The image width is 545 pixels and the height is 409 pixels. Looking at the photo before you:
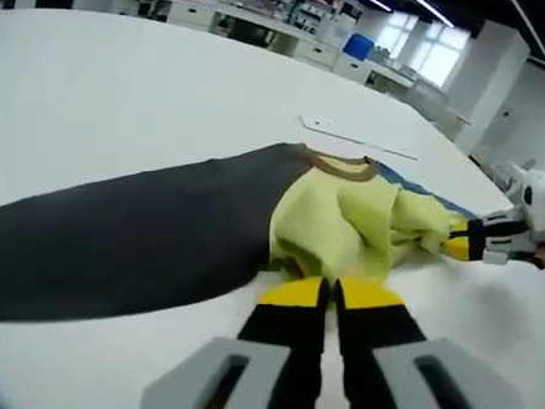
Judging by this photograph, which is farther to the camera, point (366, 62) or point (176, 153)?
point (366, 62)

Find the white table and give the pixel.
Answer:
(104, 100)

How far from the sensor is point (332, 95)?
67.1cm

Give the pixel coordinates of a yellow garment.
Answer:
(347, 225)

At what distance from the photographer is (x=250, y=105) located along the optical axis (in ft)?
1.421

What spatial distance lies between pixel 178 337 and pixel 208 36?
90.3 centimetres

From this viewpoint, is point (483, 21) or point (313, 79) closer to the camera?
point (313, 79)

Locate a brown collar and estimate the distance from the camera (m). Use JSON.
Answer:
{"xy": [341, 170], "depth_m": 0.353}

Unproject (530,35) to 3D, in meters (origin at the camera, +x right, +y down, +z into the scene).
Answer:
(4.199, -2.738, 2.031)

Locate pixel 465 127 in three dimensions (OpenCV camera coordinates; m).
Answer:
(3.172, -1.211, 3.362)

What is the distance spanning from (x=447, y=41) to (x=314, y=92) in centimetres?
599.5

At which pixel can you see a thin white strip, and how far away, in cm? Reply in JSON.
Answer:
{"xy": [353, 137], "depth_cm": 47.8}

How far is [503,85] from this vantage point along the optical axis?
9.316ft

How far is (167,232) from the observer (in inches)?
7.72

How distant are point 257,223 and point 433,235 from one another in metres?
0.193

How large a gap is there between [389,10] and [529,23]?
14.397 ft

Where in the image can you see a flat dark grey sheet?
(104, 237)

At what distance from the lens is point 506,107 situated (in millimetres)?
3351

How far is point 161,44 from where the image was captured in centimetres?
54.6

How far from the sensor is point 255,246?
21.0 cm

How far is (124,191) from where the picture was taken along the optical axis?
20.7cm

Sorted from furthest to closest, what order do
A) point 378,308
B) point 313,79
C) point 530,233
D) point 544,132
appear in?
1. point 544,132
2. point 313,79
3. point 530,233
4. point 378,308
